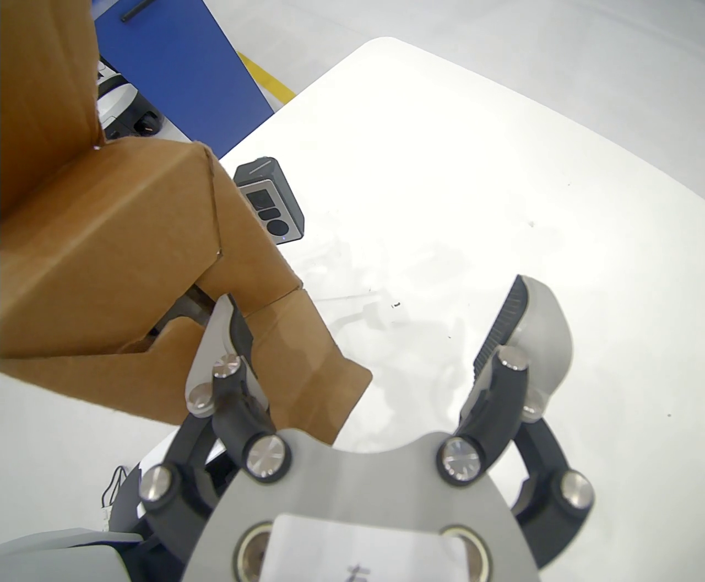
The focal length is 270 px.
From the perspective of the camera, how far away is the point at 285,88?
175.3 cm

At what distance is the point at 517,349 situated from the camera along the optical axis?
0.076 metres

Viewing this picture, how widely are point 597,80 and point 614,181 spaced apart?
145.4cm

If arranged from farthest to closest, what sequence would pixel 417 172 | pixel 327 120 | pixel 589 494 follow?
pixel 327 120, pixel 417 172, pixel 589 494

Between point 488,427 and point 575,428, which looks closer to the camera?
point 488,427

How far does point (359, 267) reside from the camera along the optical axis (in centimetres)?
38.4

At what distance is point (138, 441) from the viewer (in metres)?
1.111

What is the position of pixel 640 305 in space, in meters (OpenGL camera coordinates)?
(0.315, -0.029, -0.295)

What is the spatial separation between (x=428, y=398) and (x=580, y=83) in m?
1.744

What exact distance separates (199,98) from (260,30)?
5.526 feet

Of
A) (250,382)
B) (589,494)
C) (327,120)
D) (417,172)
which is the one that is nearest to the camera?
(589,494)

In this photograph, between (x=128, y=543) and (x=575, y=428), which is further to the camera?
(x=128, y=543)

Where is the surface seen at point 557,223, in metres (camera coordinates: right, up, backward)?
(0.251, 0.075, -0.347)

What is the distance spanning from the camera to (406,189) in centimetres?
41.1

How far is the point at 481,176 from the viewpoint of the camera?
39.2 centimetres

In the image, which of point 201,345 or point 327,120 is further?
point 327,120

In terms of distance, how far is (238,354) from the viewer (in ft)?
0.306

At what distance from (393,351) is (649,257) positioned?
1.078 feet

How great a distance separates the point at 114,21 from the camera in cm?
76.3

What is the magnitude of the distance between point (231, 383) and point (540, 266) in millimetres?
368

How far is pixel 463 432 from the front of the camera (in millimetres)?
64

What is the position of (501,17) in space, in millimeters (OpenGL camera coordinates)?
(817, 1611, -1518)

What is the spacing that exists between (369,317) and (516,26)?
209.2cm
